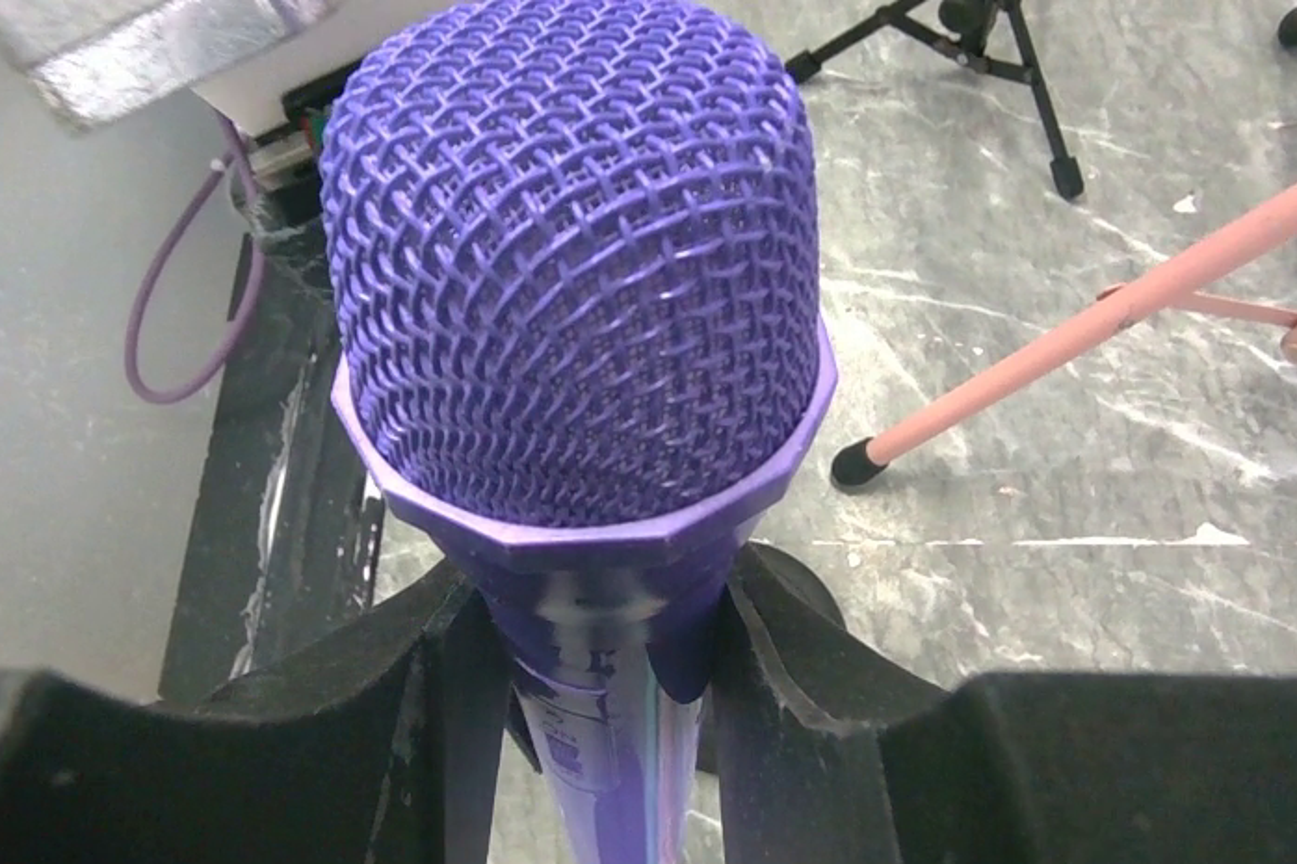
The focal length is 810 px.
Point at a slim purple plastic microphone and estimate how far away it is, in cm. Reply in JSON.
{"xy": [586, 370], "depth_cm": 6.6}
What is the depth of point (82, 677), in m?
0.453
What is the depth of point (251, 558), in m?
0.455
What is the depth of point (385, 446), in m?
0.076
